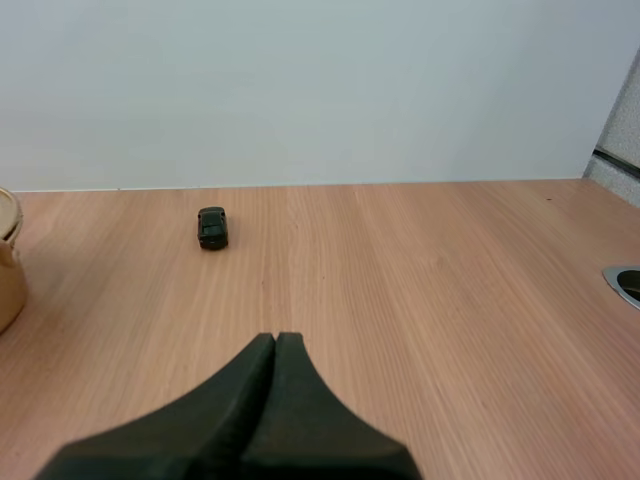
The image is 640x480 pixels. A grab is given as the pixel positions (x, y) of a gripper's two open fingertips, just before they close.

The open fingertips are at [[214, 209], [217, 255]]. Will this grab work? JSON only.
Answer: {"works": true}

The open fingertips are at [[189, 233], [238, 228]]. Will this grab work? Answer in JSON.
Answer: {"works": true}

